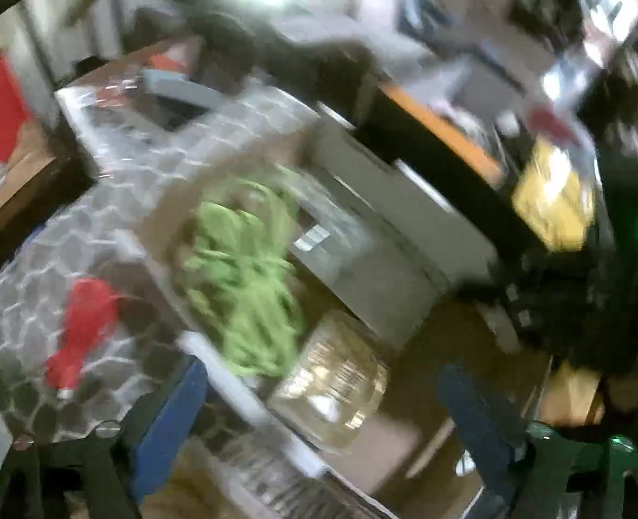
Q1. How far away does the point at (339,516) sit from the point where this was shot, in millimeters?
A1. The point at (339,516) sits about 171 mm away.

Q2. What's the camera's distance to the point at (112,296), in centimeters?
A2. 19.3 cm.

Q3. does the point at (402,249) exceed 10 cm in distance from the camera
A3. Yes.

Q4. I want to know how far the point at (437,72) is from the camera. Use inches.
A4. Close to 14.1 in.

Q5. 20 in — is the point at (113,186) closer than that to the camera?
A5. Yes.

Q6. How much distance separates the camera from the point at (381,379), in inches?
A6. Approximately 8.1 in.

